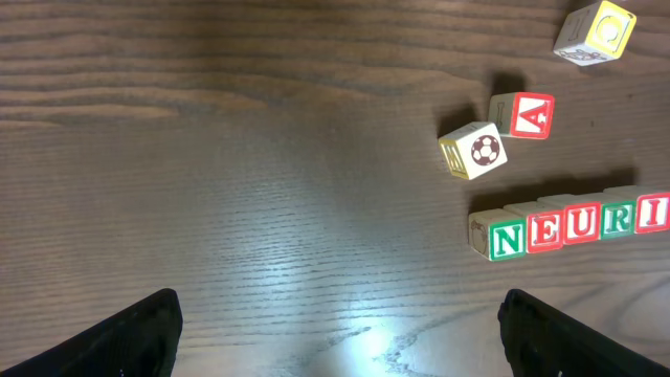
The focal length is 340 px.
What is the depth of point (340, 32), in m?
0.24
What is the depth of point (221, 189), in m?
0.24
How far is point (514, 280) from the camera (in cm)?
28.7
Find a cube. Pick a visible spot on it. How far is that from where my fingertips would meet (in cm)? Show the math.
Where the fingertips would meet: at (334, 309), depth ≈ 9.5 cm
Cube: at (597, 30), depth ≈ 22.7 cm
Forward = object depth - fingertip depth = 22.7 - 9.5 = 13.2 cm
Right of the fingertips ≈ 17.6 cm
Down from the fingertips ≈ -14.1 cm
Distance = sqrt(forward^2 + right^2 + down^2) = sqrt(13.2^2 + 17.6^2 + (-14.1)^2) = 26.1 cm
